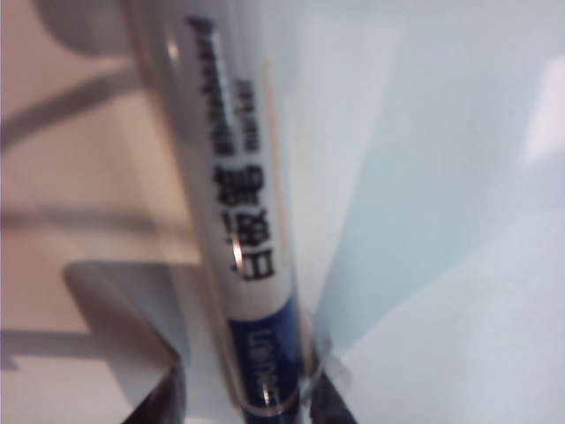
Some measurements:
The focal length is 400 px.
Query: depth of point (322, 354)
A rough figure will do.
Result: approximately 0.11 meters
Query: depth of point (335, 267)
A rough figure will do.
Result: approximately 0.09 meters
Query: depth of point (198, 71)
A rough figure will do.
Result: approximately 0.05 meters
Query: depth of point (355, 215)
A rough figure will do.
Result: approximately 0.08 meters
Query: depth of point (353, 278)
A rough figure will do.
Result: approximately 0.09 meters
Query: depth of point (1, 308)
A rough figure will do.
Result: approximately 0.10 meters
